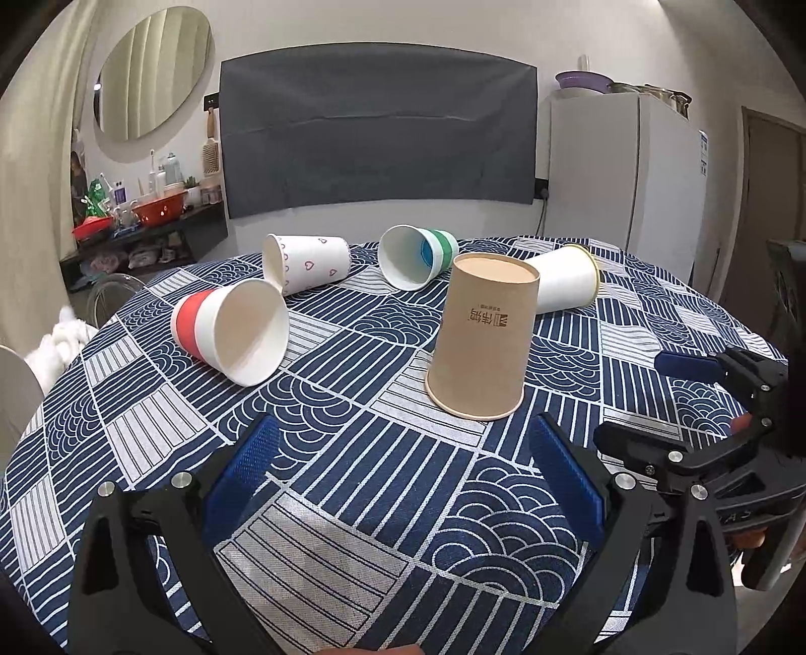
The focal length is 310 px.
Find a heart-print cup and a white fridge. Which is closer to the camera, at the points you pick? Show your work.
Heart-print cup: pixel (308, 270), depth ≈ 31.4 cm
White fridge: pixel (630, 177), depth ≈ 66.0 cm
Depths: 31.4 < 66.0
Answer: heart-print cup
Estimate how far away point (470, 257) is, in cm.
17.4
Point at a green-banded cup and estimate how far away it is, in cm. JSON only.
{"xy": [418, 257], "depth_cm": 36.1}
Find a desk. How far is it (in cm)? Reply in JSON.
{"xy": [353, 484], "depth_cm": 14.3}
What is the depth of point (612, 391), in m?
0.198
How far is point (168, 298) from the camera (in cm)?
34.5
